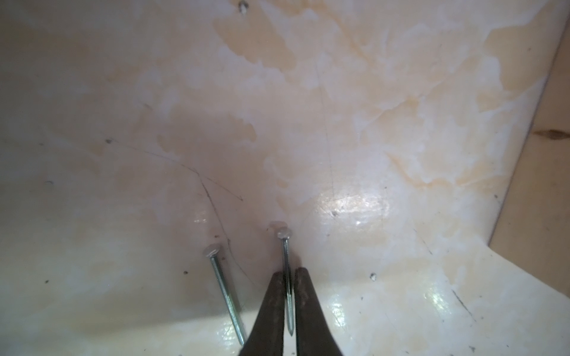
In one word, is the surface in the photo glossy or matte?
Glossy
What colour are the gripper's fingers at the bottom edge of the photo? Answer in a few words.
Black or very dark
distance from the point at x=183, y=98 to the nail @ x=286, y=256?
about 74 millimetres
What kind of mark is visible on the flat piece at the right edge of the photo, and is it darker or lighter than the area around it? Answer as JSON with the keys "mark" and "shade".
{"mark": "knot-like spot", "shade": "darker"}
